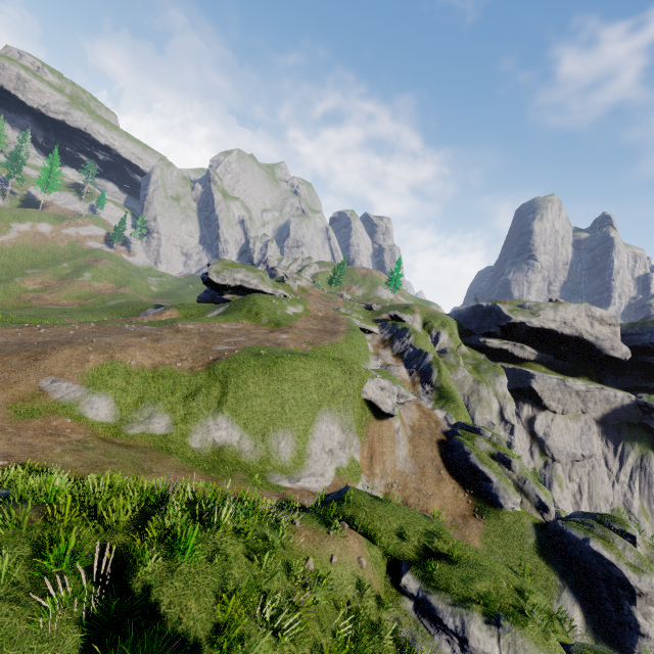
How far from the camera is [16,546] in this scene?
6.34 meters

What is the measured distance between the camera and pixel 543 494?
77.0 feet

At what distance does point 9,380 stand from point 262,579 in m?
17.1

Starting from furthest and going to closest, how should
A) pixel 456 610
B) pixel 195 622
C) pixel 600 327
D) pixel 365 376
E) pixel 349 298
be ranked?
1. pixel 349 298
2. pixel 600 327
3. pixel 365 376
4. pixel 456 610
5. pixel 195 622

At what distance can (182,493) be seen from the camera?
8891 millimetres

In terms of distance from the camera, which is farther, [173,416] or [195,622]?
[173,416]

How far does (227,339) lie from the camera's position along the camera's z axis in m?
27.4

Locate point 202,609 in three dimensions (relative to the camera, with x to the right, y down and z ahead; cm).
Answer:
(-246, 561, 649)

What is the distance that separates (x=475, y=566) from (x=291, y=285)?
52690mm

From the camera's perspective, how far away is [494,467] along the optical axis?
24.7 m

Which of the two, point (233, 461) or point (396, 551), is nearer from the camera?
point (396, 551)

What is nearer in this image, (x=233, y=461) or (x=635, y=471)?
(x=233, y=461)

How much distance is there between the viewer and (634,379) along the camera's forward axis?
56.2m

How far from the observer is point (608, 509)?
4606 centimetres

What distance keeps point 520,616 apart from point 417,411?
22269 mm

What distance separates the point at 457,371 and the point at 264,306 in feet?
97.5

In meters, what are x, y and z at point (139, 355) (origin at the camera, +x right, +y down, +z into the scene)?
(-12.05, 1.81, 21.02)

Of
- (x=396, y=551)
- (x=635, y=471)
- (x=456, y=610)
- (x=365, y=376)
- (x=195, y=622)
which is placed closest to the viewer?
(x=195, y=622)

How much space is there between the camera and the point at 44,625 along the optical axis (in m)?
5.35

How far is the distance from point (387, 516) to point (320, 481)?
7.75m

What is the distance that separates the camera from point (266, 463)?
19.4m

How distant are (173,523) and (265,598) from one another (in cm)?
271

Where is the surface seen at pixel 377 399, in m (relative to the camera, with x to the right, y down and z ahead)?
(3.87, 5.51, 25.00)
